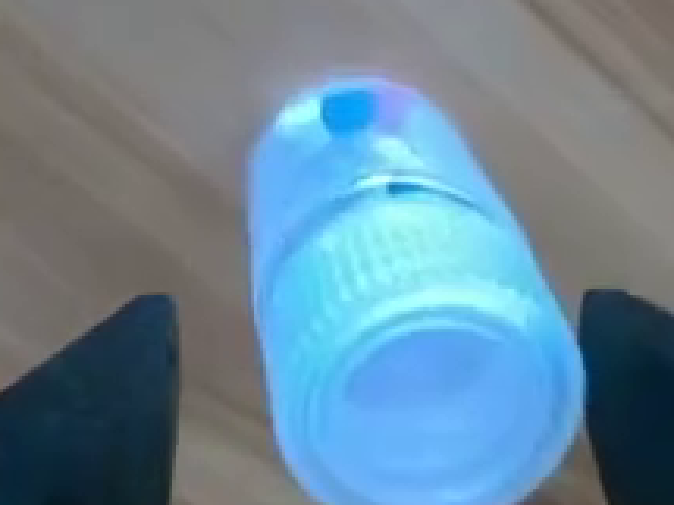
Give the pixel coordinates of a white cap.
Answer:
(412,374)

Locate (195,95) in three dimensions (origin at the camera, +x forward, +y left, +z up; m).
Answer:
(0.151, 0.021, 0.024)

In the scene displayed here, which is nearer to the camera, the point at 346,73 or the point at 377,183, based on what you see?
the point at 377,183

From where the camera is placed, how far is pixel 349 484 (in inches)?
4.22

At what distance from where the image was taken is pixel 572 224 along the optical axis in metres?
0.17

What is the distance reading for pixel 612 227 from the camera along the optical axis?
0.562ft

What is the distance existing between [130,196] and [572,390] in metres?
0.08

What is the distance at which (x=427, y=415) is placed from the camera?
107 mm

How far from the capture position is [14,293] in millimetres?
162

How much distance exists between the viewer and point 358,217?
115mm

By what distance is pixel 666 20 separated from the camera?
0.511 feet

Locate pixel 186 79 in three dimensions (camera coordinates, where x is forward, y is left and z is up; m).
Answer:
(0.150, 0.022, 0.026)

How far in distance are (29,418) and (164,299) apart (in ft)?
0.11

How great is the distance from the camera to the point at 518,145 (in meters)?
0.16

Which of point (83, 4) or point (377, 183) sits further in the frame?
point (83, 4)

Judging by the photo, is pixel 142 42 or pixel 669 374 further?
pixel 142 42

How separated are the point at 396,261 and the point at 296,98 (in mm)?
54

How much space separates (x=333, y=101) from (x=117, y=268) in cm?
4.4
